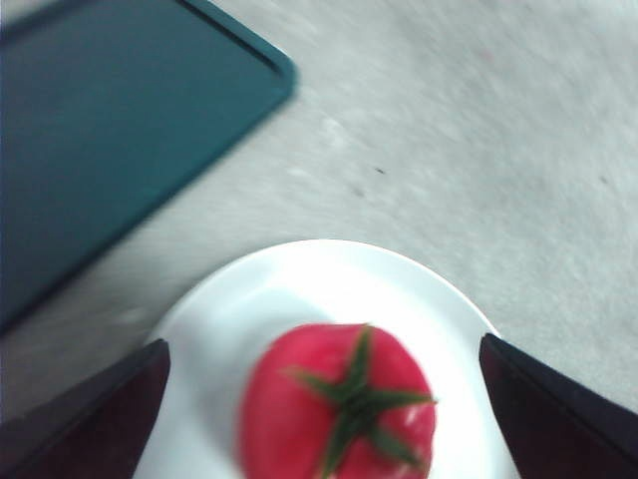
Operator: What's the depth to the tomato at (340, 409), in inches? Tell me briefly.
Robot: 6.1 inches from the camera.
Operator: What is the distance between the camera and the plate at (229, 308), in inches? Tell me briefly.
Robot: About 8.9 inches.
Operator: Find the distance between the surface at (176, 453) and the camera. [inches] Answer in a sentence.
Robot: It's about 7.7 inches away.
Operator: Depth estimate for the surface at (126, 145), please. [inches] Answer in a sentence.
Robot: I'd say 10.5 inches.
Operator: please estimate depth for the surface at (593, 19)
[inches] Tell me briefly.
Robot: Somewhere near 16.9 inches.
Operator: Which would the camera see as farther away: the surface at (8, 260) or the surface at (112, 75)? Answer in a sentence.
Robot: The surface at (112, 75) is further away.
